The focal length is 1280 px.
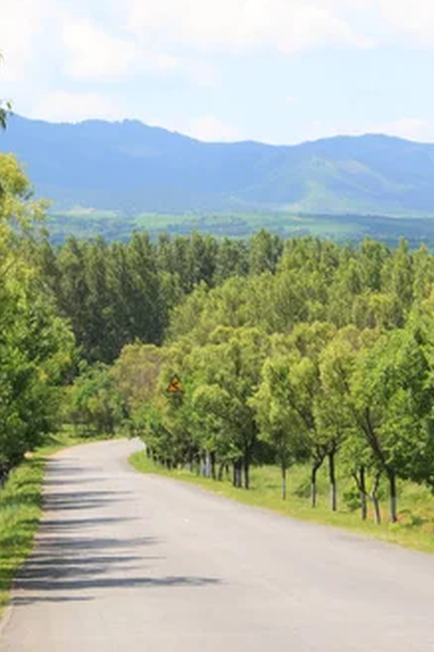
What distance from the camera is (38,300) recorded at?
65500 millimetres

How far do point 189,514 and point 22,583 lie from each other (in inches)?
930

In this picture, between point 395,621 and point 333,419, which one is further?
point 333,419

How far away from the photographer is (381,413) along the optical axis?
5587cm

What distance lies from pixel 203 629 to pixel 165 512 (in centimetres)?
3339

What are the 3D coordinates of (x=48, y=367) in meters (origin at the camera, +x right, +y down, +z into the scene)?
(-8.64, 2.15, 66.15)

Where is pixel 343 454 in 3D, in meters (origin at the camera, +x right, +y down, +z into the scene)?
(6.17, 6.27, 61.99)

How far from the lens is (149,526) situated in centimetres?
4466

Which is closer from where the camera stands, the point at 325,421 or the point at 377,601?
the point at 377,601

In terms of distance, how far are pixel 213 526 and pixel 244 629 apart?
2537 centimetres

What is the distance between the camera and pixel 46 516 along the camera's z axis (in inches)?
2088

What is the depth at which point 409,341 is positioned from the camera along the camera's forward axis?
5419cm

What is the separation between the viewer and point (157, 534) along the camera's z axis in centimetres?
4088

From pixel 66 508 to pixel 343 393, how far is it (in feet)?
45.5

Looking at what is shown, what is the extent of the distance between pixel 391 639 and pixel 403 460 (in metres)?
37.3

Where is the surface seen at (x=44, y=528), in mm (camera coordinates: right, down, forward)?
(-6229, 7302, 46159)

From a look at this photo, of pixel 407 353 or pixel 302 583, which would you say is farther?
pixel 407 353

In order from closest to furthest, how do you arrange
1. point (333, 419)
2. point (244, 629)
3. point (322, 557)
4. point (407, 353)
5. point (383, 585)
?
point (244, 629) < point (383, 585) < point (322, 557) < point (407, 353) < point (333, 419)

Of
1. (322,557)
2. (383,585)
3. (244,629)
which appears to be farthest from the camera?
(322,557)

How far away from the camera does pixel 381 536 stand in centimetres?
3862

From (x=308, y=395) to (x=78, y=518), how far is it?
2162 centimetres

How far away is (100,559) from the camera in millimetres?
32750

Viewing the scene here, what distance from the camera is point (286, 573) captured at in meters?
27.4
